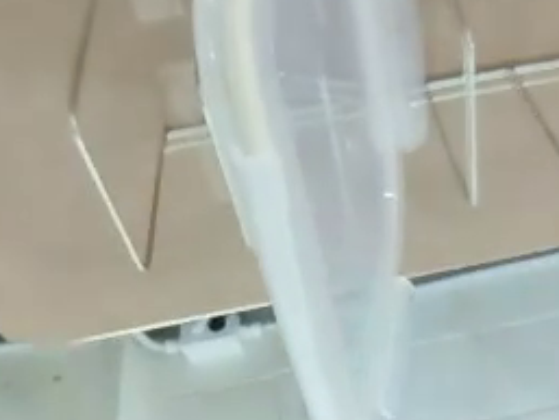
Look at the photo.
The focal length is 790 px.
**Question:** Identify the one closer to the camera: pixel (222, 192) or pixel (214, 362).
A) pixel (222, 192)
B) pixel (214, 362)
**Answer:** A

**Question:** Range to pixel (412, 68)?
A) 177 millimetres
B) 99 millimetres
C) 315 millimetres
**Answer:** C

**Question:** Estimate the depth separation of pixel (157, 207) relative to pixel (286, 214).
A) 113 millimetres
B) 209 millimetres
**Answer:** B

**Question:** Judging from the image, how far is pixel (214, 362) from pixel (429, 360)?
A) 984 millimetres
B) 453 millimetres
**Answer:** B

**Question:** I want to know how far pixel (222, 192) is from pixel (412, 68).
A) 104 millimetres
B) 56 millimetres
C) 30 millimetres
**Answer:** A

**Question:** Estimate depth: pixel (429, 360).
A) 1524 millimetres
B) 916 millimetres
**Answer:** A

